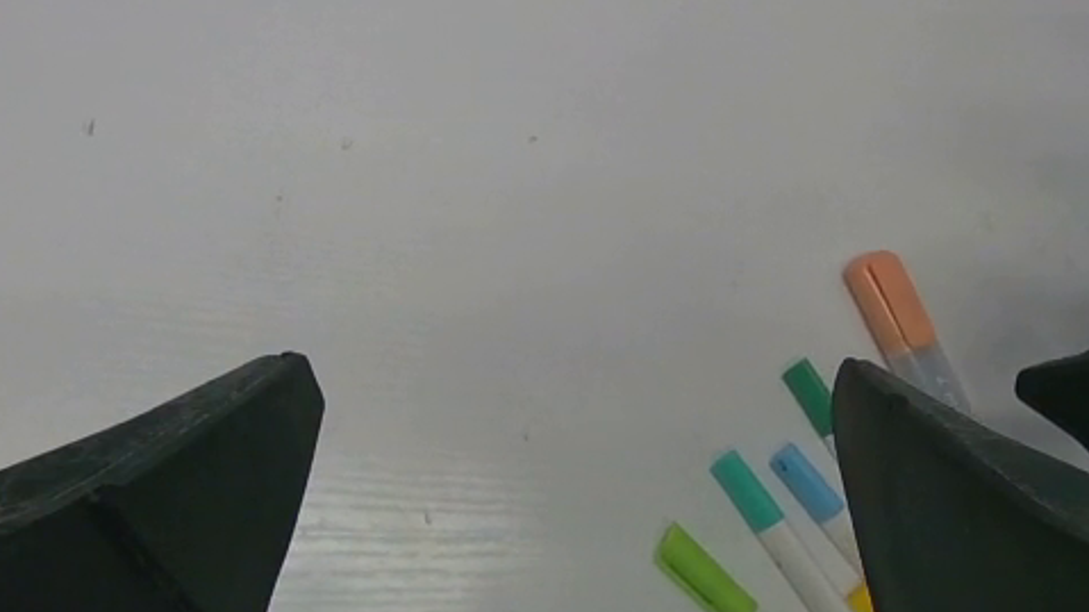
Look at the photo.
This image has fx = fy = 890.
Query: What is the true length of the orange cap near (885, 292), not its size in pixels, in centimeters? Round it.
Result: 4
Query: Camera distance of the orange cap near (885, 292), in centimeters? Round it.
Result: 38
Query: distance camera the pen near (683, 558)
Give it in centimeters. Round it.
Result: 32
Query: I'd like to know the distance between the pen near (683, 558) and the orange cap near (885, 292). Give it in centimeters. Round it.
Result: 14
